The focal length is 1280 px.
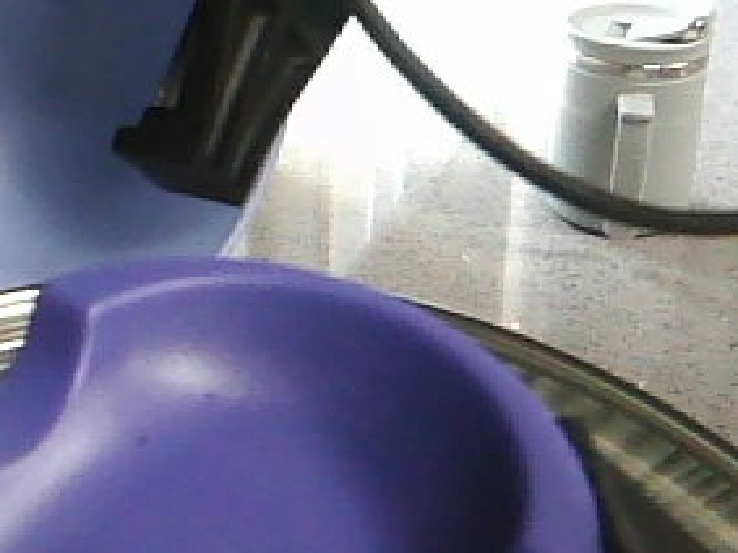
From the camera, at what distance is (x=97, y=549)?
0.097m

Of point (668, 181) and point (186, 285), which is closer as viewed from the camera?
point (186, 285)

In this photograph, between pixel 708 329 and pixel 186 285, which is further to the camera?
pixel 708 329

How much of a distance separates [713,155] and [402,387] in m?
0.882

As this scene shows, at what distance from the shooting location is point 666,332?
2.461ft

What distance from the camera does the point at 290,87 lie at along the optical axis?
0.229m

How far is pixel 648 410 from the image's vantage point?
0.182 metres

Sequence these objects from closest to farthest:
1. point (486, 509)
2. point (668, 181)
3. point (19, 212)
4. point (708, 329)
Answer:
point (486, 509)
point (19, 212)
point (708, 329)
point (668, 181)

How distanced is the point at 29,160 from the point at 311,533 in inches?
9.02

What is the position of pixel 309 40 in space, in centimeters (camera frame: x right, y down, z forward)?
(-1.0, -4.2, 22.6)

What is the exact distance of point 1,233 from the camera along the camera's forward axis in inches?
11.95

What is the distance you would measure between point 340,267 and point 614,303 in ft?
0.519

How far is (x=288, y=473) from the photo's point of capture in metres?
0.105

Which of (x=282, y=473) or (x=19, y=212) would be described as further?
(x=19, y=212)

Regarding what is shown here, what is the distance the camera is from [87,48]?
0.312 metres

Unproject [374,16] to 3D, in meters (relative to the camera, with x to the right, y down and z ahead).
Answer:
(0.001, -0.046, 0.228)

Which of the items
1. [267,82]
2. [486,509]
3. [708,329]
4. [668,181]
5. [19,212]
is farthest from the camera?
[668,181]

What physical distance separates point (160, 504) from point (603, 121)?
28.55 inches

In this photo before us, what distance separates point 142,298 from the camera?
0.107 meters

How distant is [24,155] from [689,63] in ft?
1.855

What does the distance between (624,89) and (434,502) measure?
0.714 meters

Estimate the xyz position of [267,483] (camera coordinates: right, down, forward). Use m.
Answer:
(-0.008, 0.016, 0.104)

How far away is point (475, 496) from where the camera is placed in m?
0.102
